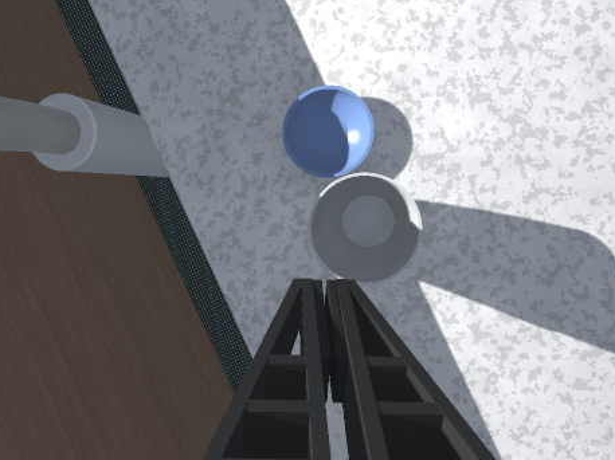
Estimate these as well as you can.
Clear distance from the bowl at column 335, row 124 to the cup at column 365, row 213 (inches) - 0.7 inches
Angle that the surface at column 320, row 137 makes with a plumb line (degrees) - 90 degrees
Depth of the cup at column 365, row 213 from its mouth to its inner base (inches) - 4.6 inches
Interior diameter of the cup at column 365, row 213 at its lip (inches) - 3.6 inches
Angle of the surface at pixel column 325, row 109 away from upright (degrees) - 63 degrees
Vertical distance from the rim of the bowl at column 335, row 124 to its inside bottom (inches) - 0.9 inches
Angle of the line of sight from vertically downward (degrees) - 9 degrees
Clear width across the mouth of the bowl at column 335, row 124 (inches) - 3.5 inches
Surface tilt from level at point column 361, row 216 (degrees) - 0 degrees
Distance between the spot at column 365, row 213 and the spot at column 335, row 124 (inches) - 4.0 inches
